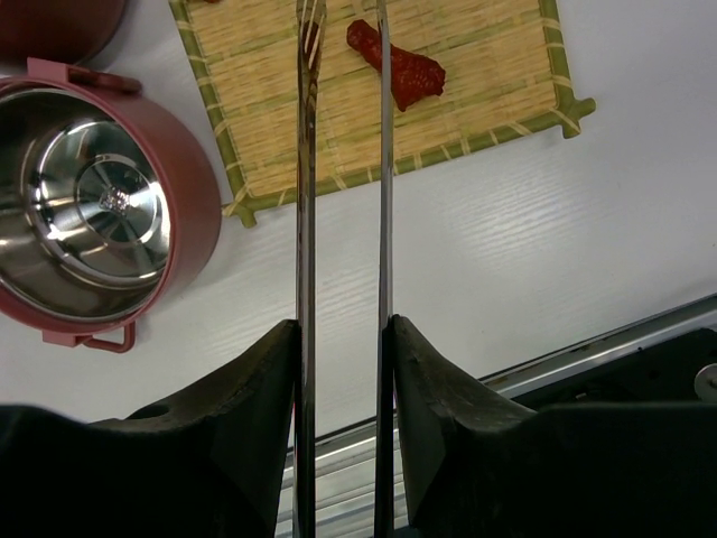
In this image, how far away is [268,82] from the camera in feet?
0.885

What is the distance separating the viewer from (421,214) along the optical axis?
0.953ft

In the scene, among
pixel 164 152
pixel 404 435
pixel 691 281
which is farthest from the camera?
pixel 691 281

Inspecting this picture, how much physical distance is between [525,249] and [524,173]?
50 millimetres

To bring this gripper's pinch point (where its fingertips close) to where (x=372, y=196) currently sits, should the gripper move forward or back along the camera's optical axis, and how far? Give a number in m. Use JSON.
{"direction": "forward", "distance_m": 0.140}

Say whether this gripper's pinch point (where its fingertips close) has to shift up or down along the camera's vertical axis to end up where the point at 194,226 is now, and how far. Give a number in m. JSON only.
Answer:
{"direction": "up", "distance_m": 0.046}

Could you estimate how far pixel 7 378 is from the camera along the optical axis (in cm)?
35.6

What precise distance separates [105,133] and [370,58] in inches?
6.98

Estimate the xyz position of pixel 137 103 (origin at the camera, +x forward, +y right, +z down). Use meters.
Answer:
(0.258, -0.132, -0.099)

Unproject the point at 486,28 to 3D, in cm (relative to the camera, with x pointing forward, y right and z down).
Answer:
(25.1, 7.2, -13.9)

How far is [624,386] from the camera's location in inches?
12.42

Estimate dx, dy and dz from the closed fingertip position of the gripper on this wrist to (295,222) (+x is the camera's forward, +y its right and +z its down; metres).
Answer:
(0.150, -0.039, -0.053)

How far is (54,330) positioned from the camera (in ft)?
0.857

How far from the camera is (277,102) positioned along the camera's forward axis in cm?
27.2

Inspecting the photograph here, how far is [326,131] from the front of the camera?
0.901ft

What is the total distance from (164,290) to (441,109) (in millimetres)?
196

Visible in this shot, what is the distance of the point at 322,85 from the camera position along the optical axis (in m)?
0.268

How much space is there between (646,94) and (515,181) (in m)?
0.088

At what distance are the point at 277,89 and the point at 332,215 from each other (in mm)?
85

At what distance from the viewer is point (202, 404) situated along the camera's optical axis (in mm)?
79

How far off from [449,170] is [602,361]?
0.571ft

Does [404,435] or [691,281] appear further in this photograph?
[691,281]

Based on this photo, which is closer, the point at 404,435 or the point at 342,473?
the point at 404,435

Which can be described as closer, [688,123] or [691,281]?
[688,123]

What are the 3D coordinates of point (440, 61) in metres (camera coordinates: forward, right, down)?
(0.258, 0.047, -0.124)

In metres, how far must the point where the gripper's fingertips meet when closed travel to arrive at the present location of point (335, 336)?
0.175

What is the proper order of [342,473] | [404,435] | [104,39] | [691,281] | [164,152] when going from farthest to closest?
1. [342,473]
2. [691,281]
3. [104,39]
4. [164,152]
5. [404,435]
